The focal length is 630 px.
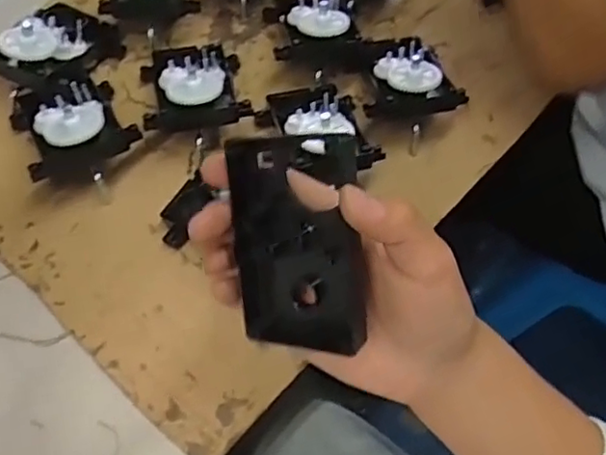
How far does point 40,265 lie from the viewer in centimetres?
45.9

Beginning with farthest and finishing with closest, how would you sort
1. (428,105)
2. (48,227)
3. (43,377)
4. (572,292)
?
(572,292) > (428,105) > (48,227) > (43,377)

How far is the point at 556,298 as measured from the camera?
89.8cm

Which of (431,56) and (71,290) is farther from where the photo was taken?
(431,56)

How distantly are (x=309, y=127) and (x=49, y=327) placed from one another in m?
0.23

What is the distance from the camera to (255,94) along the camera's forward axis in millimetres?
543

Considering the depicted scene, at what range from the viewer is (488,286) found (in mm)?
1107

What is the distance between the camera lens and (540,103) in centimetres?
55.2

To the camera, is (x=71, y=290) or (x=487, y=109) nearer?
(x=71, y=290)

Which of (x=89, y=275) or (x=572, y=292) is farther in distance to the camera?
(x=572, y=292)

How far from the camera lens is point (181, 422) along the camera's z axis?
413 mm

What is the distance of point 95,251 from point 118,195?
5.0cm

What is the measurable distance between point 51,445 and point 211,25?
381 millimetres

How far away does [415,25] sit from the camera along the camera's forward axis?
609 mm

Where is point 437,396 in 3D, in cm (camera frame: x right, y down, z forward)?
(7.0, 8.8, 32.7)

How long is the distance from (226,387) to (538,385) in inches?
7.81

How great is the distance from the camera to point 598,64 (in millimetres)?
451

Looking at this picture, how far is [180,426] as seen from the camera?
412 millimetres

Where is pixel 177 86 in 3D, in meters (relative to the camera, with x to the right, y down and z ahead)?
(-0.096, -0.108, 0.482)

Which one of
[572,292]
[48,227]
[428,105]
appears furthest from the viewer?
[572,292]

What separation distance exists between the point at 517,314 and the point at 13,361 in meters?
0.81

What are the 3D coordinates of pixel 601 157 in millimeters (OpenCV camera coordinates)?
(312, -73, 660)

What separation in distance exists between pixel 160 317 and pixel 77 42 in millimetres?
250
